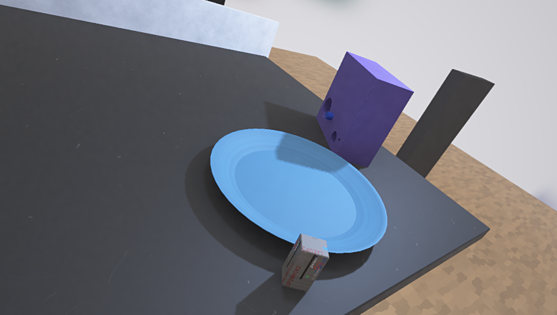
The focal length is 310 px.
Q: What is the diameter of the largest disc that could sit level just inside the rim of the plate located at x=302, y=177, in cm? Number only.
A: 25.5
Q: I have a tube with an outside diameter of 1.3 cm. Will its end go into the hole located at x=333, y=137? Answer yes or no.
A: Yes.
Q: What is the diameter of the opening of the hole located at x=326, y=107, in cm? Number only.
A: 4.5
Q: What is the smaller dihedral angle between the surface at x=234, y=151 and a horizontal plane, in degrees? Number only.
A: 26
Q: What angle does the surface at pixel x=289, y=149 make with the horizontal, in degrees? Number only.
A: 26
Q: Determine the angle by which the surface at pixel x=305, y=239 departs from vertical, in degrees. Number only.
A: 88
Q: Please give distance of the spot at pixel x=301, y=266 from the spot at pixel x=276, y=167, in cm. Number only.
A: 20.2
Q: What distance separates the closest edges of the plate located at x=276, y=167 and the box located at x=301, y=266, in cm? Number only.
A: 1.3
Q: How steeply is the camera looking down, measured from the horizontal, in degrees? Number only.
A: 29
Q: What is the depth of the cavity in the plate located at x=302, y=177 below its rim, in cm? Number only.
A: 1.8
